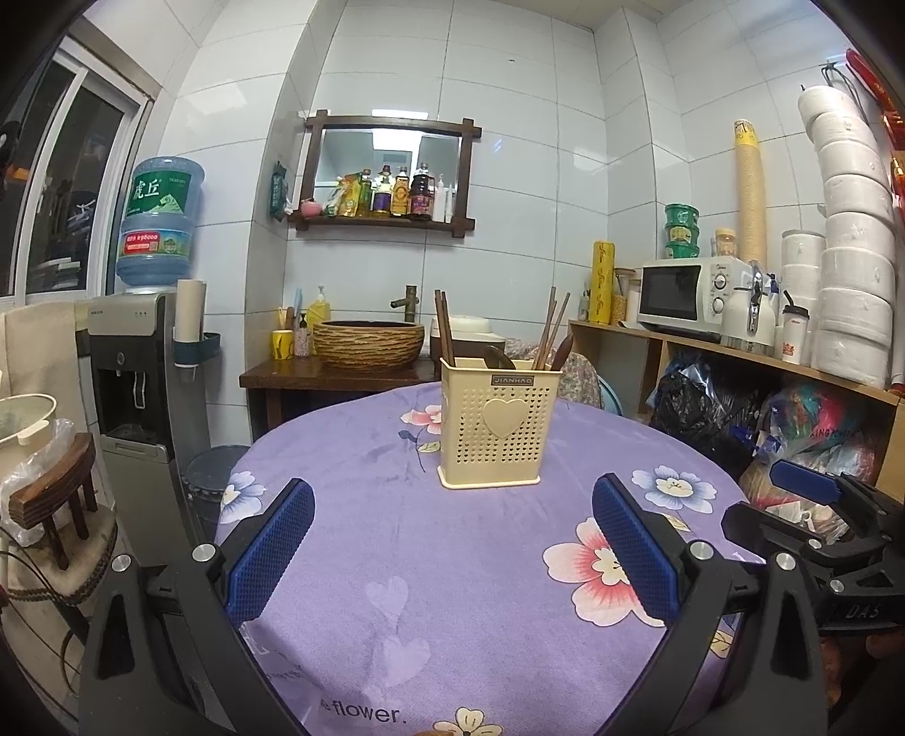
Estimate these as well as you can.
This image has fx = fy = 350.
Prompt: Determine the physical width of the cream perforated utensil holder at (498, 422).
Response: 136mm.

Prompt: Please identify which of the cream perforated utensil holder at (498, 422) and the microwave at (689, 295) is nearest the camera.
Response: The cream perforated utensil holder.

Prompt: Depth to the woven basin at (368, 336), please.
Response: 998mm.

